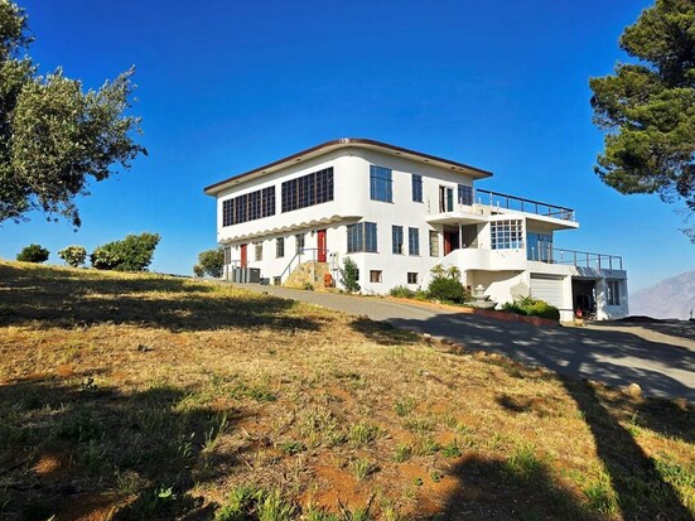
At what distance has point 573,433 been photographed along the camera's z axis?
558cm

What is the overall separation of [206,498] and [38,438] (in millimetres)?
1541

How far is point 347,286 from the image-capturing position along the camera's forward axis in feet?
87.1

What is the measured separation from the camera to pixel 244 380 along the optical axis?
19.1 ft

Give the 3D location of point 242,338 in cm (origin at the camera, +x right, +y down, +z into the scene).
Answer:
(-185, 138, 859)

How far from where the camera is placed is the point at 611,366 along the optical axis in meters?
11.0

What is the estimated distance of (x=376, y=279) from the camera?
2751 centimetres

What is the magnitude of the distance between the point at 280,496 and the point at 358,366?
12.9ft

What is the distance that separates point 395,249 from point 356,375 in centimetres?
2236

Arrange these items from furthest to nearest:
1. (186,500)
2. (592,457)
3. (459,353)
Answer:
(459,353)
(592,457)
(186,500)

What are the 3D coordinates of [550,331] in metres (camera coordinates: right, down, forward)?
(7.17, 2.49, 17.22)

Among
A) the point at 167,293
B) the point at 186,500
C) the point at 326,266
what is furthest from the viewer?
the point at 326,266

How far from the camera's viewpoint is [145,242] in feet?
103

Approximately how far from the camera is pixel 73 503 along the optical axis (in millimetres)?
2996

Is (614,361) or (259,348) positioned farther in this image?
(614,361)

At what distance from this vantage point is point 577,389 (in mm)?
8025

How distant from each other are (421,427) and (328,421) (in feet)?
3.26

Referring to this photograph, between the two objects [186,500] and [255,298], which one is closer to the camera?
[186,500]

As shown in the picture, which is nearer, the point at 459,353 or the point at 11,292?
the point at 459,353

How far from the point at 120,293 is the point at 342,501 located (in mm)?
11983

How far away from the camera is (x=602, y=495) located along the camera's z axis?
13.3ft

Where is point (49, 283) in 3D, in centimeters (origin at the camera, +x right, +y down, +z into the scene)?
(-915, 70, 1497)

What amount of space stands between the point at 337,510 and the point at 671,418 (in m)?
6.00
